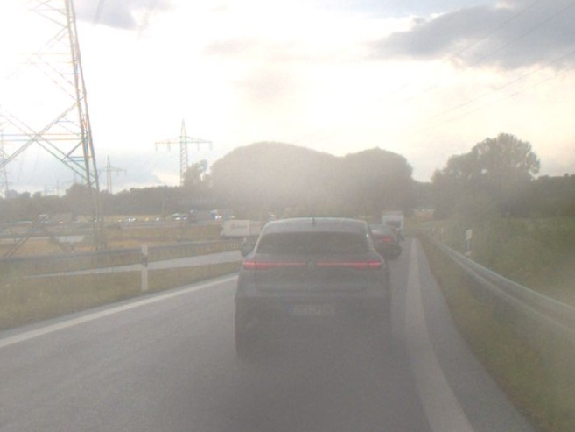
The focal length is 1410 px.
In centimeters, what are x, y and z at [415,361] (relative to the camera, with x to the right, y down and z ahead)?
(132, 144, 1480)

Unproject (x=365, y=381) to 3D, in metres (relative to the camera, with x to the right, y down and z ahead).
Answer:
(0.80, 1.62, 14.68)

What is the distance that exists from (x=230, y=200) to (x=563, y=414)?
4.89 m

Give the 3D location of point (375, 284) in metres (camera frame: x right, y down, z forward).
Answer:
(0.91, 0.67, 14.81)

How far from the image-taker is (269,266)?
1486cm

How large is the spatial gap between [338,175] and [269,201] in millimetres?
754

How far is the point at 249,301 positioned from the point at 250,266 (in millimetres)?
355

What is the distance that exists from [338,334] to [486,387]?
2.21 meters

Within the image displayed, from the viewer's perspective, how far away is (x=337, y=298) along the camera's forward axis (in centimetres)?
1478

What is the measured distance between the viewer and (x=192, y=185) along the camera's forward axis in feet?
48.6

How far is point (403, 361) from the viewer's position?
1488 cm

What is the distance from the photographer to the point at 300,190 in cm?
1491

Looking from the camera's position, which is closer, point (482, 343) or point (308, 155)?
point (308, 155)

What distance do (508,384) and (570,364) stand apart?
0.72 meters

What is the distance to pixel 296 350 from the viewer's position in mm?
14785

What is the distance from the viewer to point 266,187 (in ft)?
48.5

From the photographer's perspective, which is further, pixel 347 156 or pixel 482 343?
pixel 482 343

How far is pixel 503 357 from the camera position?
1480 cm

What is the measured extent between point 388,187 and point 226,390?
3137mm

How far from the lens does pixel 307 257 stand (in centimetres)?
1483
